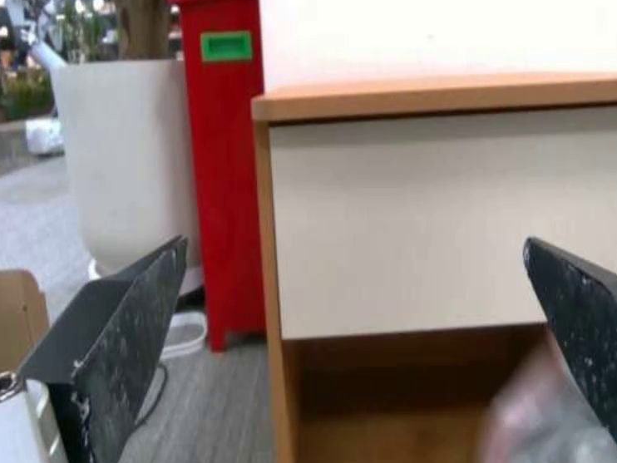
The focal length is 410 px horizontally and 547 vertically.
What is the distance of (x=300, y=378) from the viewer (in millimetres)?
672

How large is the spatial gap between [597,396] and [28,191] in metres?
3.020

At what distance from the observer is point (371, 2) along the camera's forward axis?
0.634 metres

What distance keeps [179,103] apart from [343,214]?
70.3 centimetres

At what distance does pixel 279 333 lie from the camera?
1.239 feet

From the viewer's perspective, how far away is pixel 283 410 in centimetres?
40.3

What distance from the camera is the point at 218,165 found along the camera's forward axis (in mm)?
845

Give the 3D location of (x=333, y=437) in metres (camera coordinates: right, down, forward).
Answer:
(0.037, 0.223, 0.583)

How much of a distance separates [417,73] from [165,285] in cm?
62.1

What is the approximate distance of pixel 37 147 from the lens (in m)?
3.856

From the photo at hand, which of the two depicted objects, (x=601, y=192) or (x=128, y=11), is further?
(x=128, y=11)

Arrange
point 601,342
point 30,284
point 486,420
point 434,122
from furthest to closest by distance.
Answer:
1. point 30,284
2. point 486,420
3. point 434,122
4. point 601,342

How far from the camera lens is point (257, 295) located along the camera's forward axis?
36.07 inches

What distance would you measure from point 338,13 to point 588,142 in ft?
1.356

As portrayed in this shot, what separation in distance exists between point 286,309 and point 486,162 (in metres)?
0.196

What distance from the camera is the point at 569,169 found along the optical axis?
1.091 feet

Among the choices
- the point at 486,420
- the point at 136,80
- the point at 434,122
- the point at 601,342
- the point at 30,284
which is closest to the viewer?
the point at 601,342

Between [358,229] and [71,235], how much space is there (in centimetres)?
175.0

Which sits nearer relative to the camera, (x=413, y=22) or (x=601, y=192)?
(x=601, y=192)

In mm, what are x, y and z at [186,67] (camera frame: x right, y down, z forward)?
(-237, -240, 805)

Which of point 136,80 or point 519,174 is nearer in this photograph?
point 519,174

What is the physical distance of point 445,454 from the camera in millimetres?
546

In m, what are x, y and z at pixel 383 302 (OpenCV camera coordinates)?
(0.068, 0.048, 0.366)
